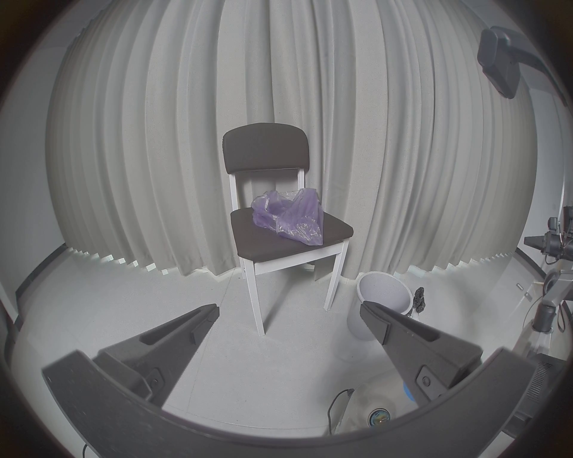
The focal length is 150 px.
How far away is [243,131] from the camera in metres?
0.557

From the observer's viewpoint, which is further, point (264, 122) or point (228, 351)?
point (264, 122)

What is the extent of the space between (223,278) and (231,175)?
59.6 cm

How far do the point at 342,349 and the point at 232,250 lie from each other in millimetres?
751

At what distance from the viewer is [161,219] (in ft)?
2.213

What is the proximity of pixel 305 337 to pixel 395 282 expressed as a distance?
0.447m

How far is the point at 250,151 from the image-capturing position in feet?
1.948

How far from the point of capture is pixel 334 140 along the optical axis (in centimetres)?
53.5

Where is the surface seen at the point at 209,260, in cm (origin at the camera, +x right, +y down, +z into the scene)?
(-44.6, 17.4, 82.6)

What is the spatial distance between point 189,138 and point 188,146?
0.120 feet

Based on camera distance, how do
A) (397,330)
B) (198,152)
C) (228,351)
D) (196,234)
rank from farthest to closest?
(196,234), (198,152), (228,351), (397,330)

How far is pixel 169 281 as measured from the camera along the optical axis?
0.796 m

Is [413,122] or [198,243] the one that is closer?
[413,122]

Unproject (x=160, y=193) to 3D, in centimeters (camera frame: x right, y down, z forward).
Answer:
(-62.9, -18.3, 62.6)

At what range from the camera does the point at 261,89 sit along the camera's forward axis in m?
0.534

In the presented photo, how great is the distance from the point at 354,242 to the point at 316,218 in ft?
1.363

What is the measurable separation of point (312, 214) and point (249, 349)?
0.570 m

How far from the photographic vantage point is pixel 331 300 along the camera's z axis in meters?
0.661

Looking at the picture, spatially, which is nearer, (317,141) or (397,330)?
(397,330)

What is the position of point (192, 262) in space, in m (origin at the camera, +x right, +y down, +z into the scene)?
(-0.590, 0.206, 0.875)

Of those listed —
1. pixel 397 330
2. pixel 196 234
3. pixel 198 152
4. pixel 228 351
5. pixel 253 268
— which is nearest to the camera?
pixel 397 330

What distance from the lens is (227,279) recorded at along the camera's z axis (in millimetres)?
863

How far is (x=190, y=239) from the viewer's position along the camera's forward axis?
2.667ft
